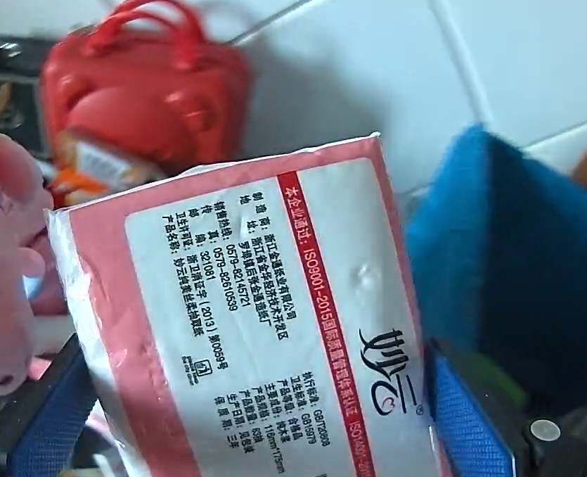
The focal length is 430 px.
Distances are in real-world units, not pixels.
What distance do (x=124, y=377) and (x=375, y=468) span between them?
6.8 cm

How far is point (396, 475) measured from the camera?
0.340 feet

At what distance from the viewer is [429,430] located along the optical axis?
107 mm

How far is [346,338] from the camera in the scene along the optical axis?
101 mm

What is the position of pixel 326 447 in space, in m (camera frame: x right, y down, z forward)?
(0.009, 0.052, 0.099)

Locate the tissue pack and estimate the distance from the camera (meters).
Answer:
(249, 342), 0.095 meters

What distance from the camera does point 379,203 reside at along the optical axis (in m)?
0.10

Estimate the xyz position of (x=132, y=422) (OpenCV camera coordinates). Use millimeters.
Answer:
(-36, 42, 88)

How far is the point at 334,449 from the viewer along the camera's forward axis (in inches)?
3.90

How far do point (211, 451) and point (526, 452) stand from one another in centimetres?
6.8

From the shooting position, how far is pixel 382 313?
0.340 ft

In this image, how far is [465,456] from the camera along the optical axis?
0.09 metres

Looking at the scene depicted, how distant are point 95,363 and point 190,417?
0.03m

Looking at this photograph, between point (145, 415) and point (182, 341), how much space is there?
0.065 feet

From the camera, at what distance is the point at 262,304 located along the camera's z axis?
96mm

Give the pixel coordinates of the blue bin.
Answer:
(552, 301)
